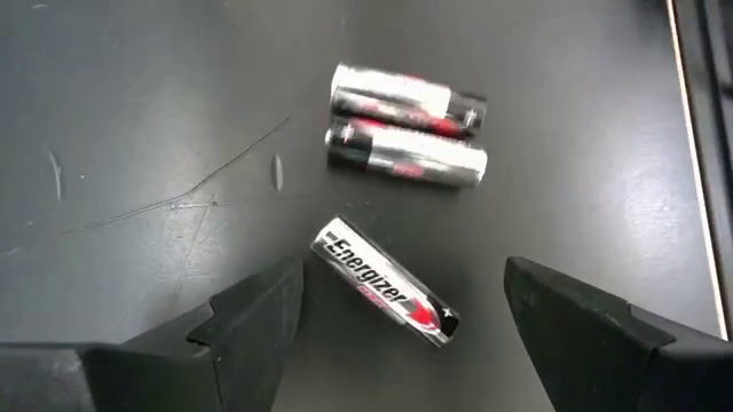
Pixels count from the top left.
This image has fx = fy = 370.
* **claw tip to the Energizer distance:** 7mm
